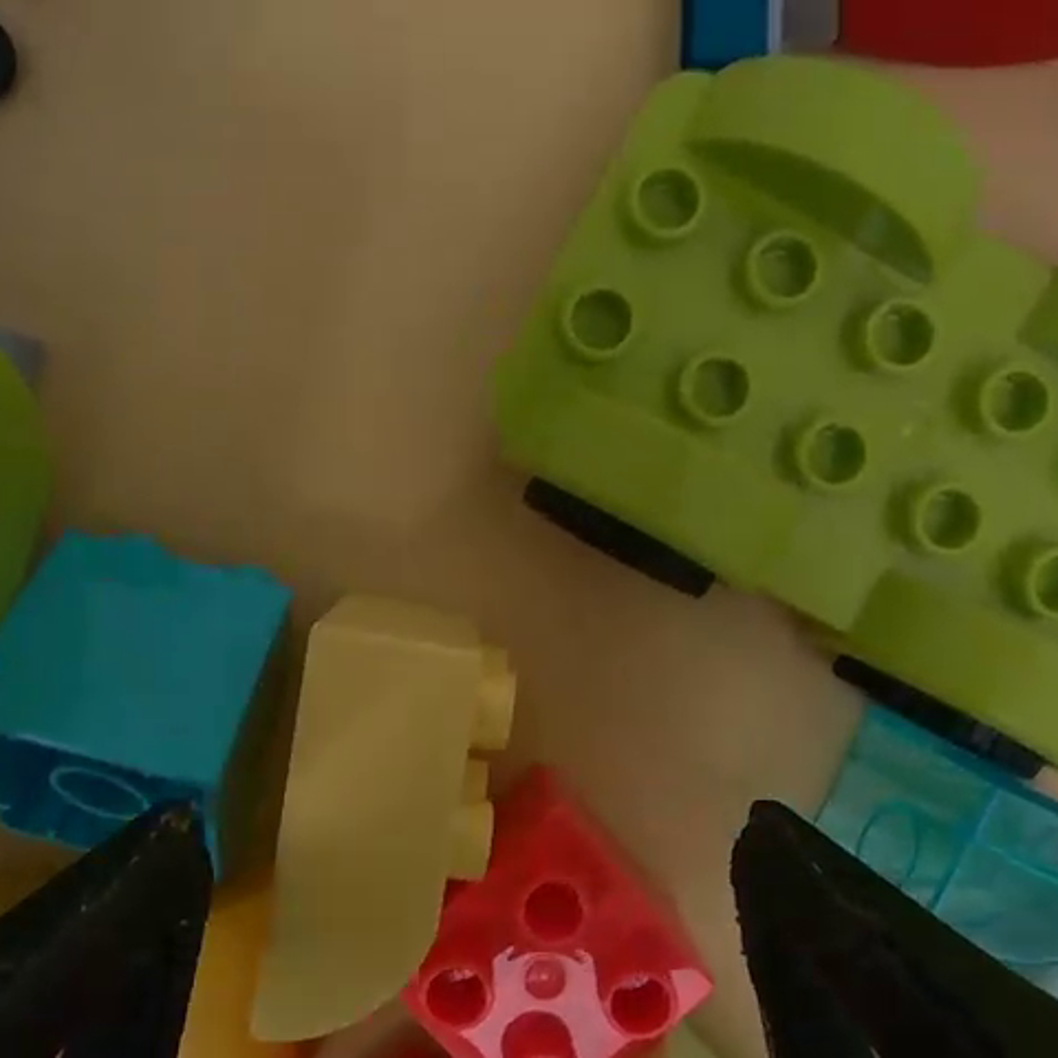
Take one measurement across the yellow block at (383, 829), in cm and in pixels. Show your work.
Real span ≈ 2.5 cm
Endpoints: (282, 814), (491, 846)
Span in pixels = √((491 − 282)² + (846 − 814)²) = 211 px
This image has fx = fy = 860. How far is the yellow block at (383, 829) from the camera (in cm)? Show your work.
Distance from the camera = focal length × real span ÷ span in pixels = 860 × 2.5 ÷ 211 = 10.2 cm
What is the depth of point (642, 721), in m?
0.13
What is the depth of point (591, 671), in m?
0.13
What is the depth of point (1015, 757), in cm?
10.7
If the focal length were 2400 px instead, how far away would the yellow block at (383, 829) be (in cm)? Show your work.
Distance from the camera = focal length × real span ÷ span in pixels = 2400 × 2.5 ÷ 211 = 28.4 cm
